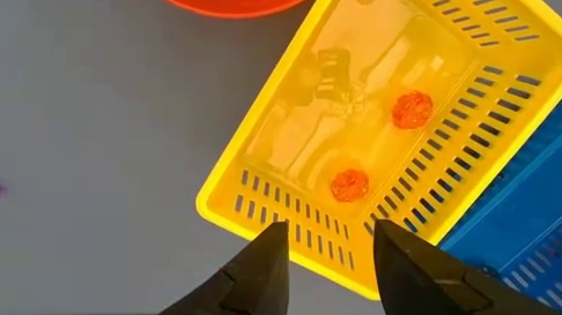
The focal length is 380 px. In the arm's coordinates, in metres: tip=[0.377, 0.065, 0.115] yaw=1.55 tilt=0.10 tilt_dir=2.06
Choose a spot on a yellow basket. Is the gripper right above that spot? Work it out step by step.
Yellow basket: pixel (307, 111)
Going straight down, the gripper lands at: (294, 152)
Offset right in the picture ≈ 0.007 m
Offset up in the picture ≈ 0.024 m
Picture right, in the arm's axes = (cos(yaw), sin(yaw)) = (cos(1.55), sin(1.55)) = (0.021, 1.000)
Picture up, in the arm's axes = (-sin(yaw), cos(yaw)) = (-1.000, 0.021)
Move = offset right × picture right + offset up × picture up = 0.007 × (0.021, 1.000) + 0.024 × (-1.000, 0.021) = (-0.024, 0.008) m
New position = tip + move = (0.377, 0.065) + (-0.024, 0.008) = (0.353, 0.073) m
Distance to move = √((-0.024)² + 0.008²) = 0.025 m
Lined up (within 0.02 m)? 0.025 ≥ 0.02, so no
